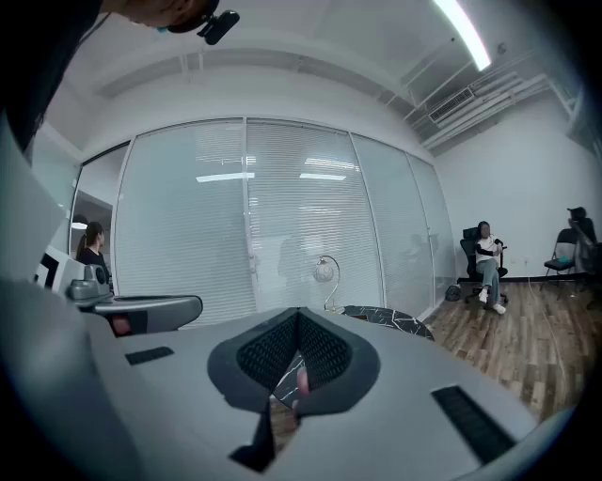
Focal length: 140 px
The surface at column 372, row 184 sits 131.3 cm from the camera.
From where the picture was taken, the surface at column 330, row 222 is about 112.2 cm away.
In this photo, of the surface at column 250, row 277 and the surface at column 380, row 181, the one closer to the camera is the surface at column 250, row 277.
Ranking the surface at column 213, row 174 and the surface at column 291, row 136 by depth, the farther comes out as the surface at column 291, row 136.
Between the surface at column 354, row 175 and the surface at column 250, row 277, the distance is 128.0 cm.
